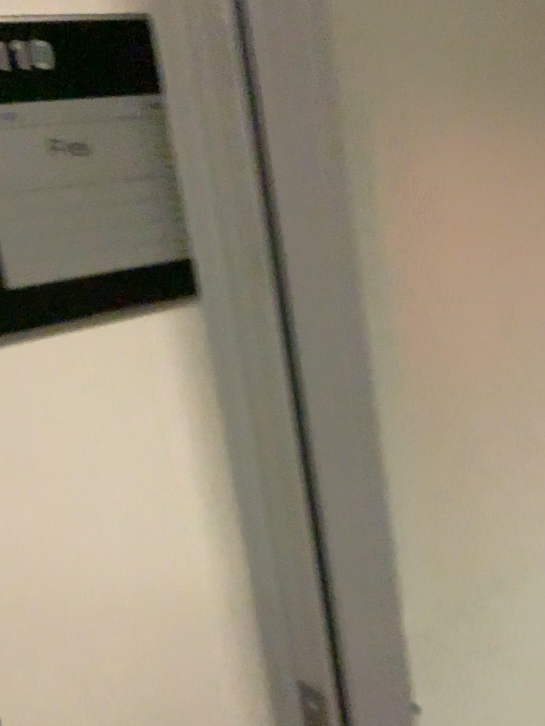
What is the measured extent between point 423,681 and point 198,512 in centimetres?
39

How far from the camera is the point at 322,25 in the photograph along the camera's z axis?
579 millimetres

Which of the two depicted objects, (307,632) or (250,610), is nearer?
(307,632)

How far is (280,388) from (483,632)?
534 millimetres

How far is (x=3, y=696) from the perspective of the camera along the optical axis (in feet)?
1.99

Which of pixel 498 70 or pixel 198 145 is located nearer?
pixel 198 145

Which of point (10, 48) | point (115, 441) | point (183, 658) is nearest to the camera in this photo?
point (10, 48)

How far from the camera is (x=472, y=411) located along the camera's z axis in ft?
2.90

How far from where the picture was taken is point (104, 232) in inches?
24.1

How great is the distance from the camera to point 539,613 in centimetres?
98

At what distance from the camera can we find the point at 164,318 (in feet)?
2.17

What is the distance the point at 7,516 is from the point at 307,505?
0.23m

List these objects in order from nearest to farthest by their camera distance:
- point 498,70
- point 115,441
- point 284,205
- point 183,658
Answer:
1. point 284,205
2. point 115,441
3. point 183,658
4. point 498,70

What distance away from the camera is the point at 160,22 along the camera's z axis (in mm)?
573

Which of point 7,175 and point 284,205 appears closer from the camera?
point 284,205

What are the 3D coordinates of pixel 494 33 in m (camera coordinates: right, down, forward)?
(0.23, -0.34, 0.84)

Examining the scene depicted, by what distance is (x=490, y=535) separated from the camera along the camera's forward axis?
0.93 m

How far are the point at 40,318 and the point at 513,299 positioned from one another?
0.53 m

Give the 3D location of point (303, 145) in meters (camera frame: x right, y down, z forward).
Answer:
(0.02, -0.14, 0.54)

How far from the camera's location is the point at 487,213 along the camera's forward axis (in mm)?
855

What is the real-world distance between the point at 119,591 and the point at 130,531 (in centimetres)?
5

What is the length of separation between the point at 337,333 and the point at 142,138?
21cm

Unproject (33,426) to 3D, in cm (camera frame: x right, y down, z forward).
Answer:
(-18, 5, 61)
